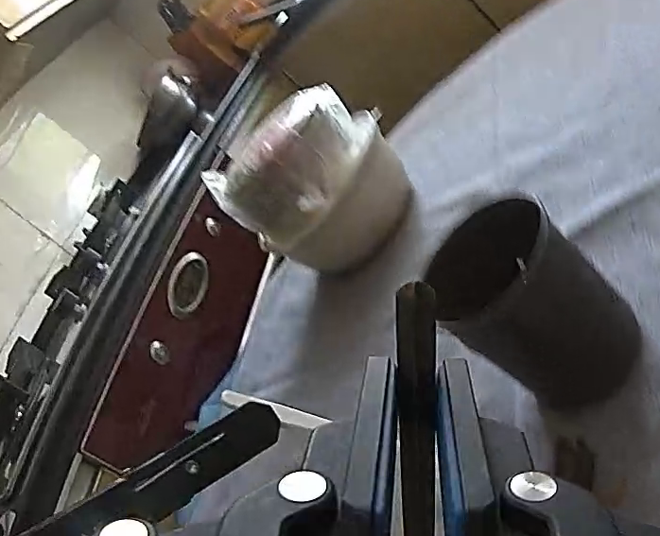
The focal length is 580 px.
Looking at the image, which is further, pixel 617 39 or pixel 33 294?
pixel 33 294

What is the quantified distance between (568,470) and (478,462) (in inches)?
8.95

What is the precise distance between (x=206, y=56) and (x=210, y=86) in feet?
0.360

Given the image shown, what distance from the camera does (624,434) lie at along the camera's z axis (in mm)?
261

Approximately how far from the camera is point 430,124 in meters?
0.684

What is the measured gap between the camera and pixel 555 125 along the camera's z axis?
0.467 meters

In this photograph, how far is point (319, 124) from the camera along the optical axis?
22.06 inches

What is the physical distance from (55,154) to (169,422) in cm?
104.3

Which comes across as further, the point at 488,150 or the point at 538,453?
the point at 488,150

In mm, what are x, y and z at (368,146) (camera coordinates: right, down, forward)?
(37, -118, 561)

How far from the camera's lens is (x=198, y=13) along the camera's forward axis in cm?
168.4

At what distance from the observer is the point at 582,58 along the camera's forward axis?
0.493 meters

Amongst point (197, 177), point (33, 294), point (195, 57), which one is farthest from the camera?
point (195, 57)

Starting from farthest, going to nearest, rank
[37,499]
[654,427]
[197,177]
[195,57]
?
[195,57] > [197,177] > [37,499] > [654,427]

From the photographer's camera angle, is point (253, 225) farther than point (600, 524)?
Yes

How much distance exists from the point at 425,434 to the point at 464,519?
51mm

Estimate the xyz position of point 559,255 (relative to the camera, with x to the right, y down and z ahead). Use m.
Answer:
(0.104, -0.005, 0.250)

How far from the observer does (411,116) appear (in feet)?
2.436

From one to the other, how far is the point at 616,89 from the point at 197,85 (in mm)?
1423

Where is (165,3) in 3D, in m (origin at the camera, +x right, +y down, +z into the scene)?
(-0.533, -0.799, 1.615)

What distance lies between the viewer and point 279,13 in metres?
1.231

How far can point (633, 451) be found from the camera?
0.250 m

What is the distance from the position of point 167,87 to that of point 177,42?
249mm
